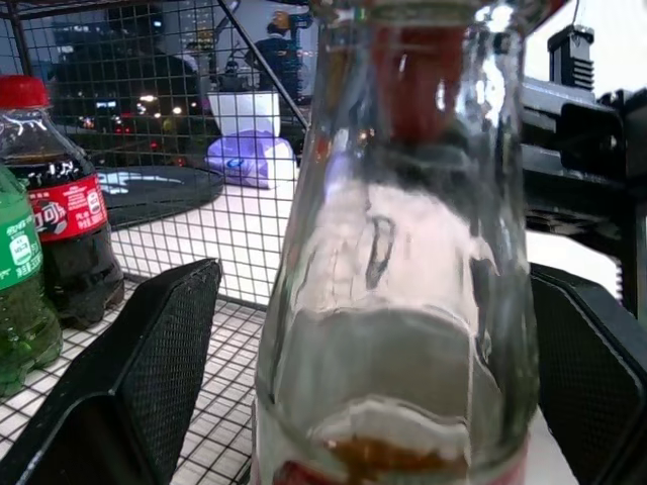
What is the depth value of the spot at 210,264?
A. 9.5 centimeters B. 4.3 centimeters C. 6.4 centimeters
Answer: A
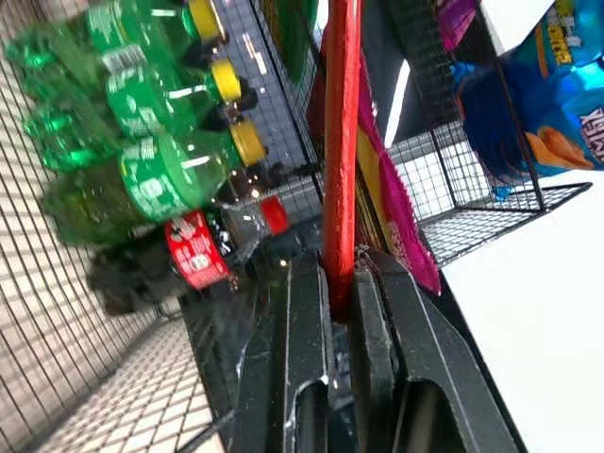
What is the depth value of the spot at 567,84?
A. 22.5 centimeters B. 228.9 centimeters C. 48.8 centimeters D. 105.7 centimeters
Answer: A
